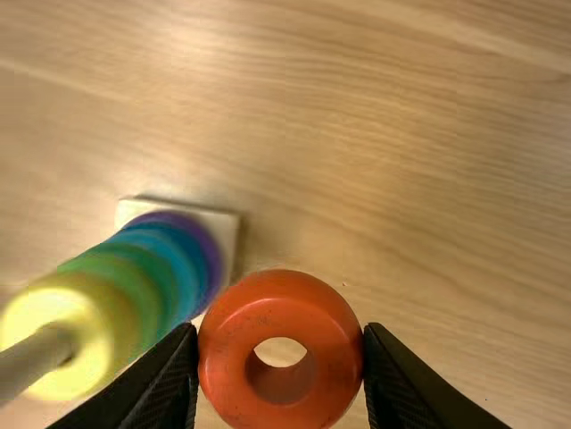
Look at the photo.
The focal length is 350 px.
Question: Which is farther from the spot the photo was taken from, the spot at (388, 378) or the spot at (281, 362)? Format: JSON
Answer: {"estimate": "spot at (281, 362)"}

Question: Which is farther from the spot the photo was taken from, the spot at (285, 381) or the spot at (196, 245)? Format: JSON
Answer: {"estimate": "spot at (196, 245)"}

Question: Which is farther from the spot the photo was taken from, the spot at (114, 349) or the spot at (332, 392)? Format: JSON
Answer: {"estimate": "spot at (114, 349)"}

